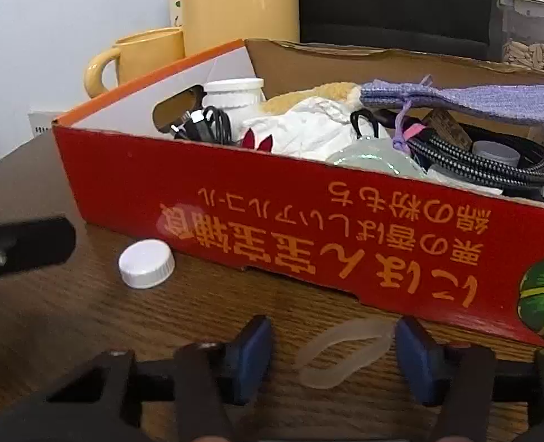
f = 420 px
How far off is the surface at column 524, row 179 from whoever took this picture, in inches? Roughly 7.0 in.
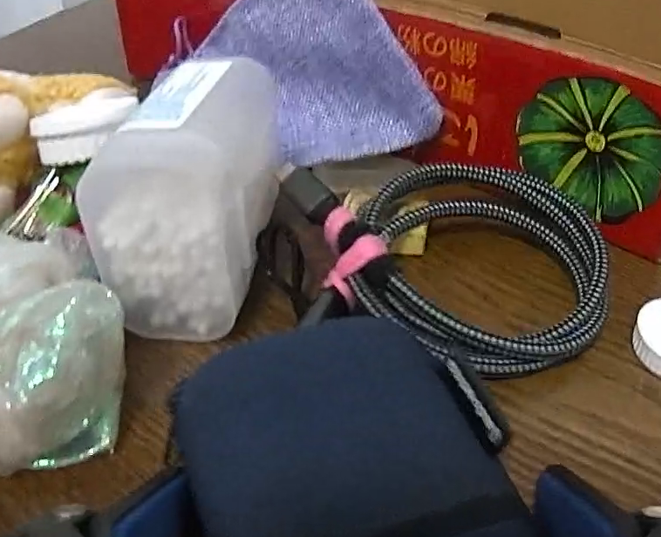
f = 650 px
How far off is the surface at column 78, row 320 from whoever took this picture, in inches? Roughly 6.1 in.
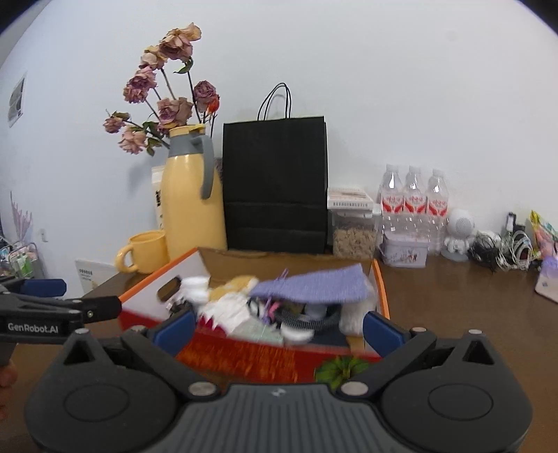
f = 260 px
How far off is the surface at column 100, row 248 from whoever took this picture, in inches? Roughly 37.7 in.
